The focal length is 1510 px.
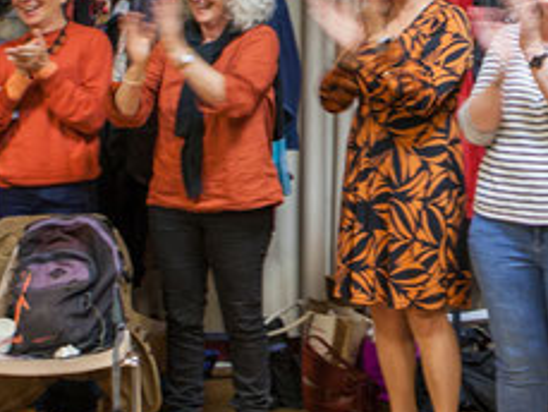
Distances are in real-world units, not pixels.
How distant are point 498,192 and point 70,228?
3.87ft

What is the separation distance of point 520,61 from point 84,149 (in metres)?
1.42

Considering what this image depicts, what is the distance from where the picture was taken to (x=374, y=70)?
3.62 metres

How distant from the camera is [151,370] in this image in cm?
391

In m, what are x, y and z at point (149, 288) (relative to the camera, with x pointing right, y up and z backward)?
(-0.40, -0.27, -5.04)

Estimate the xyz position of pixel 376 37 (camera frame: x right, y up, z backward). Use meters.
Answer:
(0.26, 0.41, -3.70)

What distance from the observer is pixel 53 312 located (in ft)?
12.3

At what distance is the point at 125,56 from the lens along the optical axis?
430 cm

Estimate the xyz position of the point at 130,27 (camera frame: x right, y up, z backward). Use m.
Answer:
(-0.36, 0.46, -3.97)

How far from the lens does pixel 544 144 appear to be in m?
3.36

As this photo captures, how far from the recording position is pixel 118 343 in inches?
147

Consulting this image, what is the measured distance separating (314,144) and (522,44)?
2.19 m

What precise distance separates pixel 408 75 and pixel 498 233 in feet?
1.47

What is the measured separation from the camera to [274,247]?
5.47 metres

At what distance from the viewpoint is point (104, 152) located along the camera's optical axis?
484 centimetres

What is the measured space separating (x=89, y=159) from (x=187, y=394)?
2.33 feet

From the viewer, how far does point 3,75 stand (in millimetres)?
4271
